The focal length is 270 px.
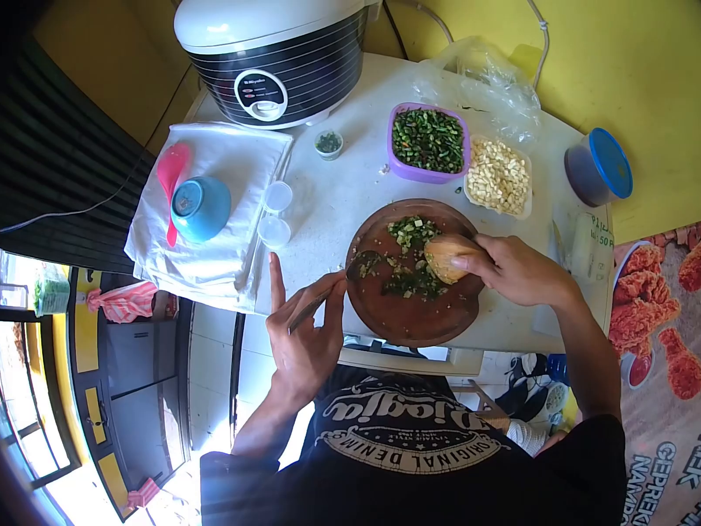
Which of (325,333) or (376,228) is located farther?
(376,228)

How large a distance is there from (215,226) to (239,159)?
0.359ft

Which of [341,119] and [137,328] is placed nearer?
[341,119]

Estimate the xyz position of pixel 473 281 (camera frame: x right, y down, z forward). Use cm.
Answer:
(17.1, 2.7, 34.9)

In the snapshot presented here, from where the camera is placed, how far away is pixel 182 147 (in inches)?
14.69

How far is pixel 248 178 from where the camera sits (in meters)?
0.373

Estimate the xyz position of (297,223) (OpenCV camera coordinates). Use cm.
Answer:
(-7.4, -5.5, 37.1)

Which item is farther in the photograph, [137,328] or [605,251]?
[137,328]

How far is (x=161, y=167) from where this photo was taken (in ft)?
1.173

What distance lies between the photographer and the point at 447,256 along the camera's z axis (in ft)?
1.001

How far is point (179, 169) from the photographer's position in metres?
0.353

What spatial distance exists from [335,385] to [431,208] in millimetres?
319

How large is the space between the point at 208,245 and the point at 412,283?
30.0cm

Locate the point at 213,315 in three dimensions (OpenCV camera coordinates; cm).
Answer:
(-78.6, 29.7, 138.1)

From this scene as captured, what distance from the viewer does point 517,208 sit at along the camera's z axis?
0.347m

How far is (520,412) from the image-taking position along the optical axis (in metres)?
1.195

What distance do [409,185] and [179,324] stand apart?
126.1cm

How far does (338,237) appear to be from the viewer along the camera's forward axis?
371 millimetres

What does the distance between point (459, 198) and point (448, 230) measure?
0.068 m

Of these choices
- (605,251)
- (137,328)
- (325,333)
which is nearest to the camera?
(325,333)

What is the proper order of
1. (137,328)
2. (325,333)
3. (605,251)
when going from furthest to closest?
(137,328), (605,251), (325,333)

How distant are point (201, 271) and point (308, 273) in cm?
16.3

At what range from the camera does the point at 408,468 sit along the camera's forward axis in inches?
7.12
